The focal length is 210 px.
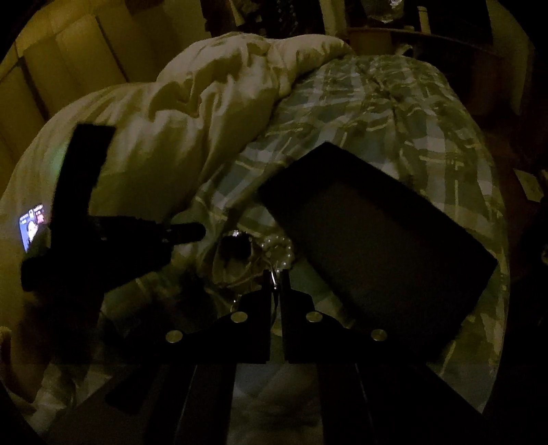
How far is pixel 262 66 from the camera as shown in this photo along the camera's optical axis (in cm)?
38.7

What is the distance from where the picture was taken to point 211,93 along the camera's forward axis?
295mm

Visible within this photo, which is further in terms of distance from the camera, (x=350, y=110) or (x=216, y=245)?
(x=350, y=110)

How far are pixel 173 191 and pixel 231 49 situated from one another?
0.361m

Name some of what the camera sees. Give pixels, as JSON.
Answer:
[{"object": "small silver metal ring", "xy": [274, 276]}]

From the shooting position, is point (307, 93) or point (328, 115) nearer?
point (328, 115)

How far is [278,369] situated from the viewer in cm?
12.1

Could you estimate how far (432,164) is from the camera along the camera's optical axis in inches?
6.83

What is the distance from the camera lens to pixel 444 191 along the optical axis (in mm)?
155

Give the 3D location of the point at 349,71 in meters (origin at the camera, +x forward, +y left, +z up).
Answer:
(0.403, -0.189, 0.374)

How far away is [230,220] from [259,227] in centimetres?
3.5

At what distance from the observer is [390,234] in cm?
12.2

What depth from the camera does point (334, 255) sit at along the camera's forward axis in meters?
0.131

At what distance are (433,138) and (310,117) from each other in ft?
0.624

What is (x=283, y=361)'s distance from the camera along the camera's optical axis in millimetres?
127

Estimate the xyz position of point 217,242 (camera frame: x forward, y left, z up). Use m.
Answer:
(0.232, 0.064, -0.024)

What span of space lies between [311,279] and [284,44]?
25.32 inches

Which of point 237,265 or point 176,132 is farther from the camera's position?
point 176,132
